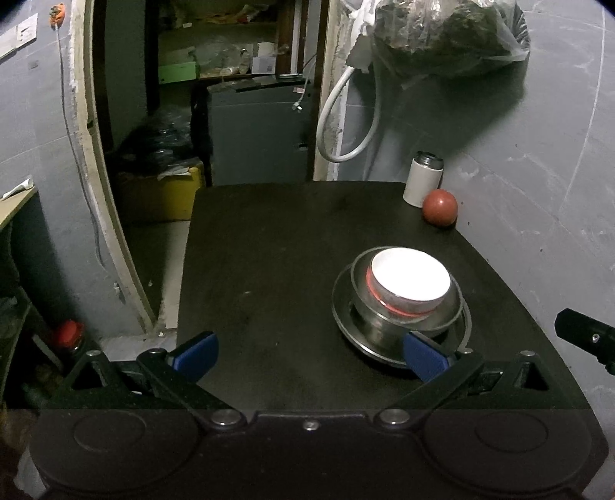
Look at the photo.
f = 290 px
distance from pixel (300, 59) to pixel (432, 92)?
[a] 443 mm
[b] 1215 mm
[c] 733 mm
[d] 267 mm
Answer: [b] 1215 mm
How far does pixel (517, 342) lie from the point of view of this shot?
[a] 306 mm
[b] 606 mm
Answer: [a] 306 mm
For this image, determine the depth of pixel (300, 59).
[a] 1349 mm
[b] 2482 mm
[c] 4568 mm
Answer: [a] 1349 mm
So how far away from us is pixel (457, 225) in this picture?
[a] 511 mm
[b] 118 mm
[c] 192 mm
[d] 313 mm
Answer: [a] 511 mm
